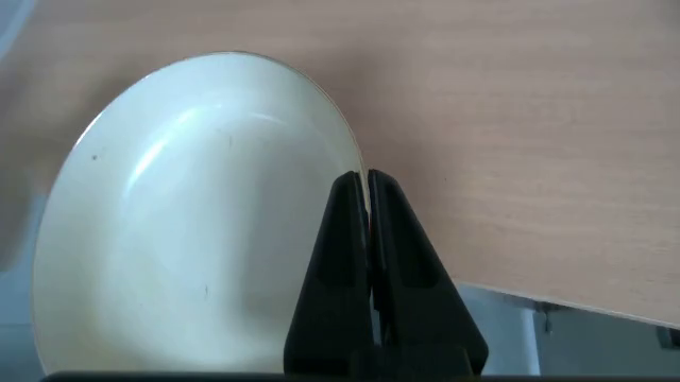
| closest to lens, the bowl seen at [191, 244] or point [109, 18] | the bowl seen at [191, 244] |
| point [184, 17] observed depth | 15.9 in |
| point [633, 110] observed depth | 9.0 in |
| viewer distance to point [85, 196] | 6.4 in |
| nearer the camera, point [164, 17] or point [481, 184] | point [481, 184] |
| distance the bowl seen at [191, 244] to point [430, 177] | 6.4 in |
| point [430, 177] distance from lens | 9.8 in |
